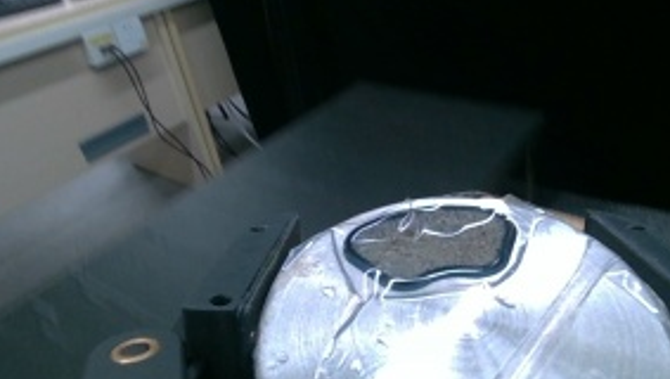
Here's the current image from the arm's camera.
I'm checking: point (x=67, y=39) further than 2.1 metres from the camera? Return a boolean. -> False
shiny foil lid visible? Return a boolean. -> True
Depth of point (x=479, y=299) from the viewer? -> Approximately 0.08 metres
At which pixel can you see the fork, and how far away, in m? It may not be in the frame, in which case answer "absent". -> absent
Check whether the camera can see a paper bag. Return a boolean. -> False
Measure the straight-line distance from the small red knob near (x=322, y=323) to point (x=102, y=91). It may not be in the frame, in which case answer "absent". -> absent
